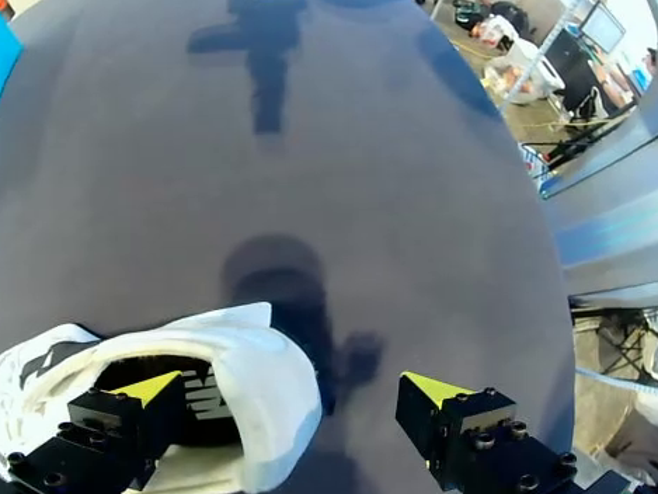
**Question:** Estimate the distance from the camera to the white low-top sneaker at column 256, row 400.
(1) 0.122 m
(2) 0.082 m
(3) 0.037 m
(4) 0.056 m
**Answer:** (2)

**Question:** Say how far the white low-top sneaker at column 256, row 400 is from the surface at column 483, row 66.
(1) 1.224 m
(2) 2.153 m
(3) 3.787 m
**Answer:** (2)

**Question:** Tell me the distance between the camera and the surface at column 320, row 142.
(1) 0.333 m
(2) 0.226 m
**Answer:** (2)

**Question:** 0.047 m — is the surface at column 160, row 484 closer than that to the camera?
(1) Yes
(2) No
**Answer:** (2)

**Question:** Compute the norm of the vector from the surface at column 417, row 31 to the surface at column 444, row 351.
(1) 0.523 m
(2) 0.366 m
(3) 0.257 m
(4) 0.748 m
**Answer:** (2)

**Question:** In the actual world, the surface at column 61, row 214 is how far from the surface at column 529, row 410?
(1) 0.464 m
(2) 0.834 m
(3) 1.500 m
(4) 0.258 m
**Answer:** (1)

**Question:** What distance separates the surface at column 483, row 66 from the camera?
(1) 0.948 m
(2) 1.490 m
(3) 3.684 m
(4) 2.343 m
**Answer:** (2)

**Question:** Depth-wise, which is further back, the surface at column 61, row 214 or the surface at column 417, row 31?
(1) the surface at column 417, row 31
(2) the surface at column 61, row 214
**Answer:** (1)

